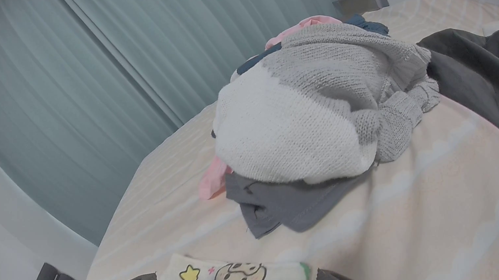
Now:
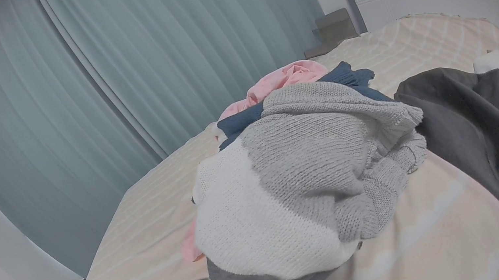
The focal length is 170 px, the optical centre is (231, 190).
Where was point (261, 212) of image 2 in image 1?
[281, 105]
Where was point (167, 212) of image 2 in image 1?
[185, 164]
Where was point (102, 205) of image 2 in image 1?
[120, 175]
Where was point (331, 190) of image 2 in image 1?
[347, 95]
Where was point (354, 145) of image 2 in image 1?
[366, 70]
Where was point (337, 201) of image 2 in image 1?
[353, 109]
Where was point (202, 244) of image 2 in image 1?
[222, 149]
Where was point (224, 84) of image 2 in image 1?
[241, 54]
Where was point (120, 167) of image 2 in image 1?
[137, 138]
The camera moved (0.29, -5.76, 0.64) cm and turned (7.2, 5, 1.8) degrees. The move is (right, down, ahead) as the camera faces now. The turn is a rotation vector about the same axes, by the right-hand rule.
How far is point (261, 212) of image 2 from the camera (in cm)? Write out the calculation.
Same point in image 1: (281, 105)
Lens distortion: too large to triangulate
Estimated depth ~ 10.5 cm
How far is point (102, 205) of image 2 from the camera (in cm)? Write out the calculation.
Same point in image 1: (120, 175)
Lens distortion: too large to triangulate
Estimated depth ~ 119.4 cm
